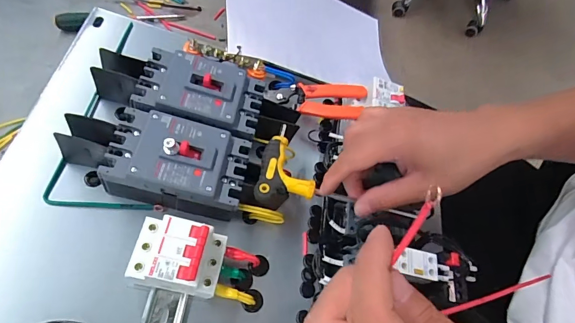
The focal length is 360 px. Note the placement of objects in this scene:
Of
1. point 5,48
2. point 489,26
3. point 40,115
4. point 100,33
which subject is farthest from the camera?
point 489,26

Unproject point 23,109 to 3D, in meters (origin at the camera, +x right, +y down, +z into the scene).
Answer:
(-0.358, -0.070, 0.493)

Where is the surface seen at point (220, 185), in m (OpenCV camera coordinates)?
(-0.067, 0.024, 0.363)

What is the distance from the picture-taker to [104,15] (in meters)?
0.470

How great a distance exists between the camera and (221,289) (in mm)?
347

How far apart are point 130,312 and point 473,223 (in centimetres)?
42.2

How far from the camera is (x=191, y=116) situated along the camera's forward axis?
1.224 ft

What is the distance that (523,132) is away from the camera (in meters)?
0.312

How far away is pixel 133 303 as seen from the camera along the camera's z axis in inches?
13.60

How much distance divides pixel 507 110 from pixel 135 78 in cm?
36.8

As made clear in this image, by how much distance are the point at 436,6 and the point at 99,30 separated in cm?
136.1

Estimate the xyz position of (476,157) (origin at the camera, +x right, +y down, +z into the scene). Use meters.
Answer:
(0.155, -0.003, 0.298)

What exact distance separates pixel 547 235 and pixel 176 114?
1.379ft

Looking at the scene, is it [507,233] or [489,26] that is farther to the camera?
[489,26]

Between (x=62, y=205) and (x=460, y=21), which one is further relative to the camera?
(x=460, y=21)

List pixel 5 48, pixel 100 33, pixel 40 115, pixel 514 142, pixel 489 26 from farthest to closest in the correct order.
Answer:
pixel 489 26 > pixel 5 48 > pixel 100 33 > pixel 40 115 > pixel 514 142

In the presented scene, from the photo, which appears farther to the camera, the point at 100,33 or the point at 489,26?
the point at 489,26

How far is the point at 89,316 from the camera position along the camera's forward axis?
33.3 cm

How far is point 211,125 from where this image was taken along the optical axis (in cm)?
37.7

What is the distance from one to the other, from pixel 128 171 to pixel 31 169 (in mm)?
118

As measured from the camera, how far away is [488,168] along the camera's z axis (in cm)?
31.0

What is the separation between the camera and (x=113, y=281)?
0.352 m

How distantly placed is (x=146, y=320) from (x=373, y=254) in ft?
0.836
